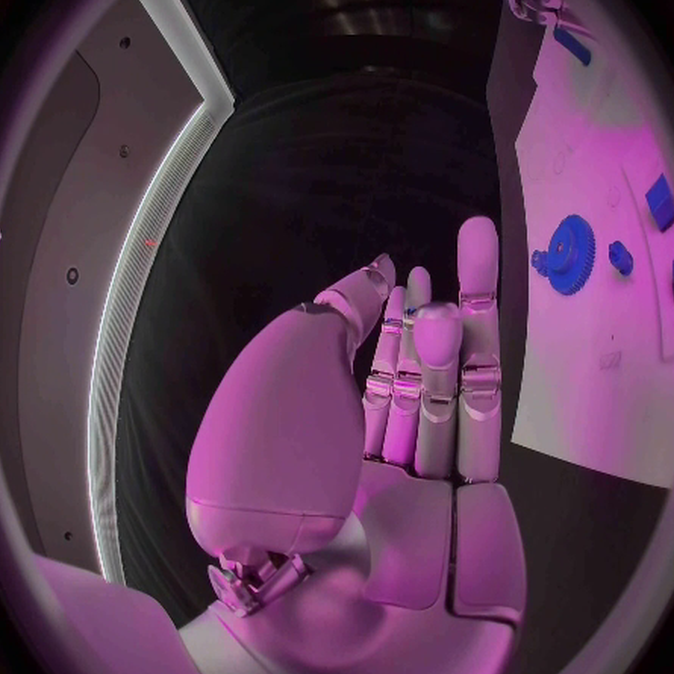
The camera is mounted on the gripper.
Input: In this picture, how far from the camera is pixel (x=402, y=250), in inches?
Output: About 22.5 in.
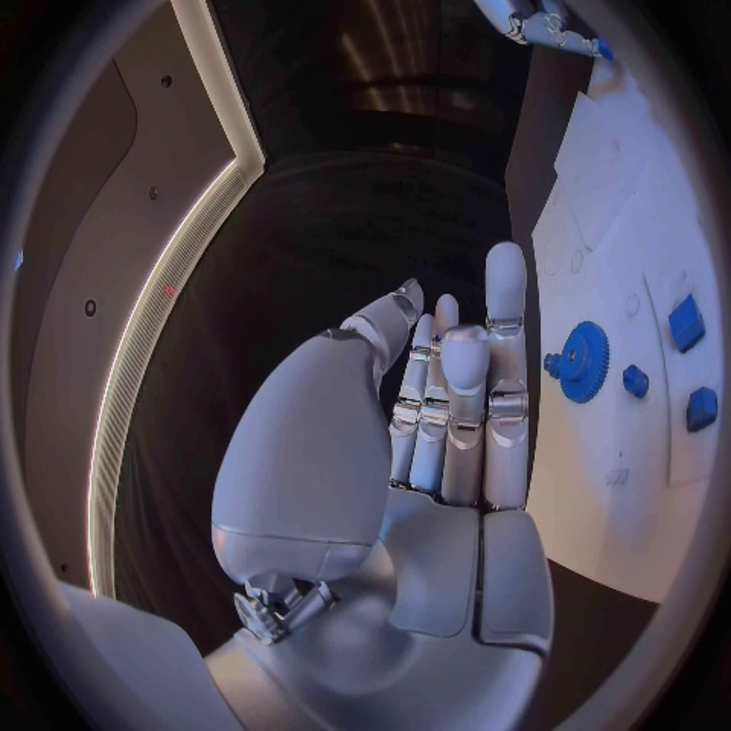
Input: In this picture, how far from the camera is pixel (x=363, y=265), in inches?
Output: About 28.2 in.
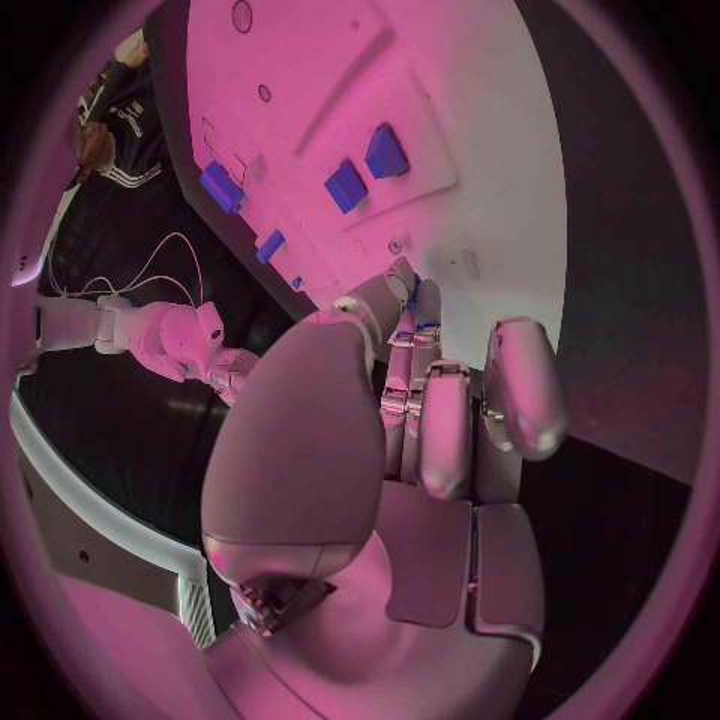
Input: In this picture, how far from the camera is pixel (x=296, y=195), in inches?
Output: About 6.6 in.
